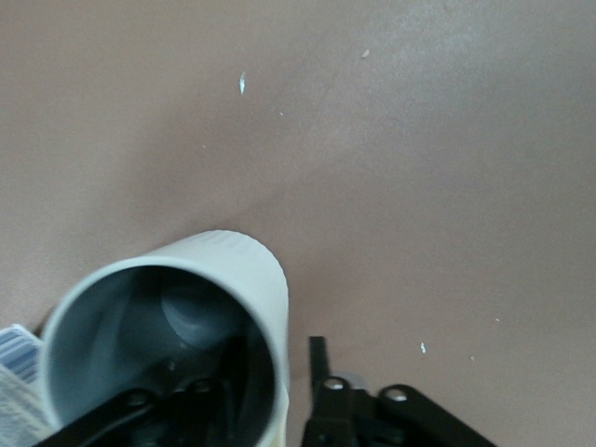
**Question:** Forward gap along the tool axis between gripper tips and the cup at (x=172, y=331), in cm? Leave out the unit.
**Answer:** 4.0

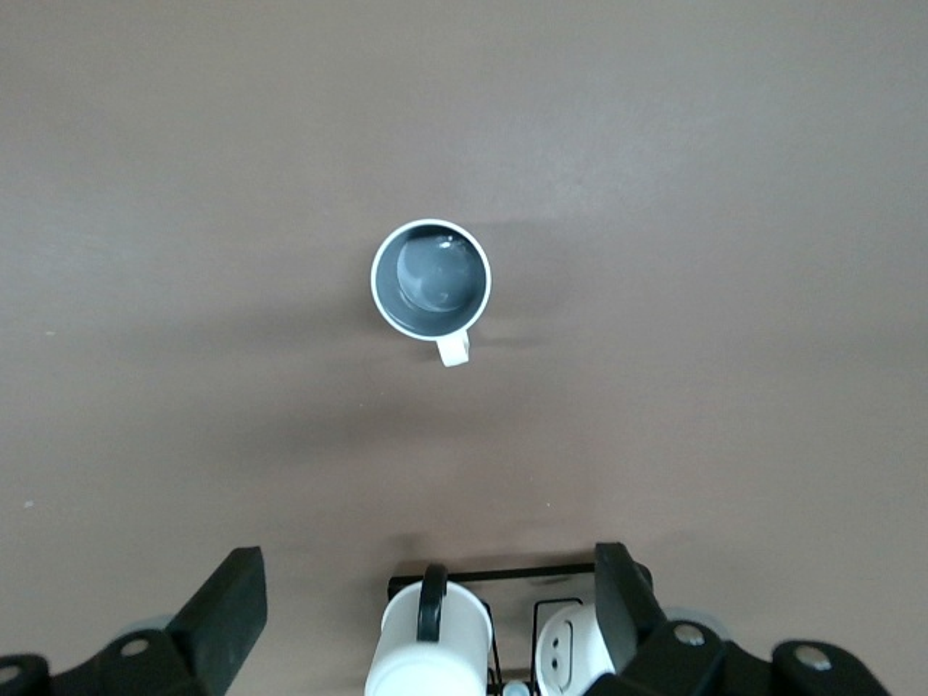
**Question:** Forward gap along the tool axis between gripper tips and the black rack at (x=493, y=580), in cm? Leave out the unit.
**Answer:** 34.7

